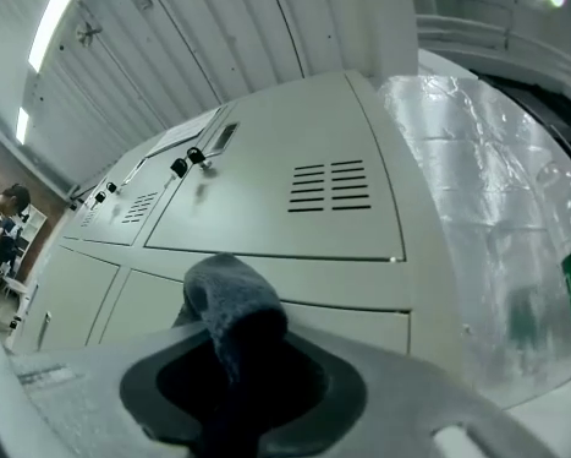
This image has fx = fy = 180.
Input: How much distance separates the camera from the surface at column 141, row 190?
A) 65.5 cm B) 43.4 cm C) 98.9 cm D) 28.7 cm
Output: D) 28.7 cm
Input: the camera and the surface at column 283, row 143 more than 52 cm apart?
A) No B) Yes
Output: A) No
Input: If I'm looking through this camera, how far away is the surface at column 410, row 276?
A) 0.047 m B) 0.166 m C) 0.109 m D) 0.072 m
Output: C) 0.109 m
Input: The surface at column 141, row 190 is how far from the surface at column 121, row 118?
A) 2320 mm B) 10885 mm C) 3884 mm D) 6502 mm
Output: A) 2320 mm
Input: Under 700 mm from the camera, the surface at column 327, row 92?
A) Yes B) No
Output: A) Yes
